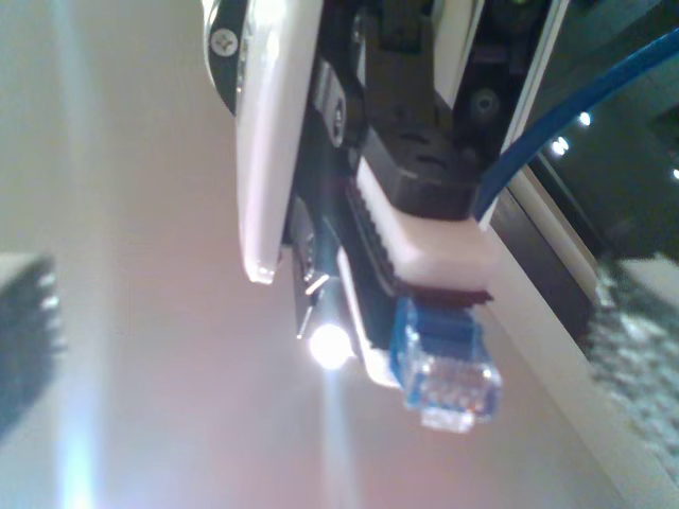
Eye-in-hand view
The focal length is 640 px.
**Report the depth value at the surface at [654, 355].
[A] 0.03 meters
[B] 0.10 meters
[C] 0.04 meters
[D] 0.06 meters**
[B]

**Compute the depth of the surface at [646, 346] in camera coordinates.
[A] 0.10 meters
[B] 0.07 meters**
[A]

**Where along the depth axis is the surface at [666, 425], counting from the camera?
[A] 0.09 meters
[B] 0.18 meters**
[A]

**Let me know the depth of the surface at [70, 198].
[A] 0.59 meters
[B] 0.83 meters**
[A]

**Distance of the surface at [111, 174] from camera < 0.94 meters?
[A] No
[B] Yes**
[B]

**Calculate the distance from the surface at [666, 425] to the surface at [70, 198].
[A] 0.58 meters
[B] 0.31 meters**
[A]

